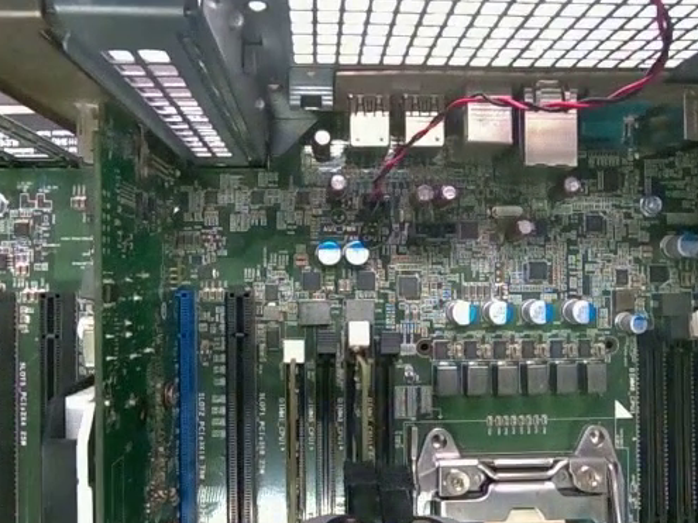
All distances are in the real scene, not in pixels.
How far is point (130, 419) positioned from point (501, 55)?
13.6cm

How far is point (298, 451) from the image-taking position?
0.620 ft

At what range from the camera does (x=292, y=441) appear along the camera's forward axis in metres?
0.187

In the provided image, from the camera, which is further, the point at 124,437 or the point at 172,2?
the point at 124,437

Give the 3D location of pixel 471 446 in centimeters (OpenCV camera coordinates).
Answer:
(4.3, 6.4, 19.4)

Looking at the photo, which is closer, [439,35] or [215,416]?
[439,35]

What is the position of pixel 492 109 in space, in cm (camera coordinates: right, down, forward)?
(4.4, -4.6, 17.1)

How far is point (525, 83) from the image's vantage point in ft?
0.555

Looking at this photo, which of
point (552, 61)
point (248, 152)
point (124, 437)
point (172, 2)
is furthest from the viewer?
point (248, 152)

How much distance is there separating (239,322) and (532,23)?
12.3 cm

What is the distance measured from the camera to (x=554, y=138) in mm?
170

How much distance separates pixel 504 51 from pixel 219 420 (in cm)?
14.6

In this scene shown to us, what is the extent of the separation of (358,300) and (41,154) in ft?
0.374

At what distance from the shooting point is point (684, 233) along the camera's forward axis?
19.9 centimetres

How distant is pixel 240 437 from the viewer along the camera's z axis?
0.186 m

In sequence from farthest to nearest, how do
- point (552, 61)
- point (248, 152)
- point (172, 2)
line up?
point (248, 152), point (552, 61), point (172, 2)

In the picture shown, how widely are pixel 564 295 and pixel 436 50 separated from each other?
0.325 feet

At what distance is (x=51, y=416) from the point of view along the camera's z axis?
0.125 m

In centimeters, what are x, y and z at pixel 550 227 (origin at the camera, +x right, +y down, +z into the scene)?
(7.1, -1.2, 19.9)

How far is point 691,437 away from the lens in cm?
19.7

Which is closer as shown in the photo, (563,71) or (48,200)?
(563,71)

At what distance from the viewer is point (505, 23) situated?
0.135 m

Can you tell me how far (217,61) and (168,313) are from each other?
0.086m
